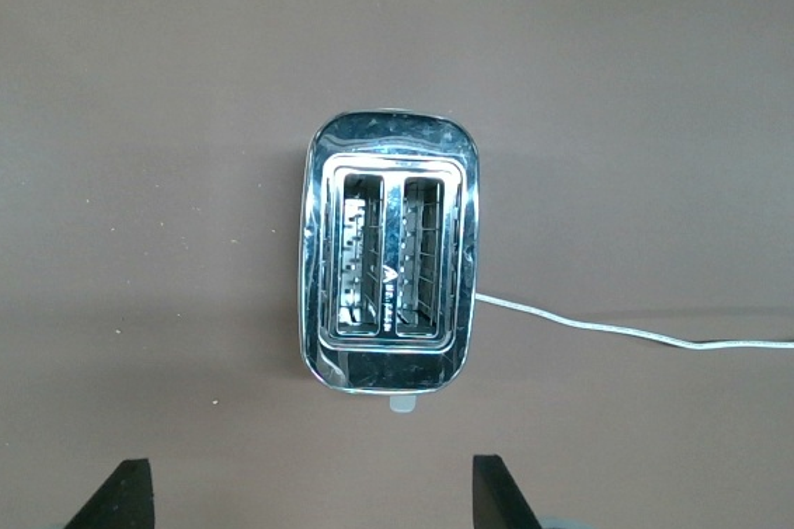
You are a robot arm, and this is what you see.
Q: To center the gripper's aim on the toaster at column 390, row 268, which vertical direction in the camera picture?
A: up
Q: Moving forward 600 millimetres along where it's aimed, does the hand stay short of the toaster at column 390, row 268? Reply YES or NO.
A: NO
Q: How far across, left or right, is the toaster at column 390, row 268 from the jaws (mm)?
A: 50 millimetres to the right
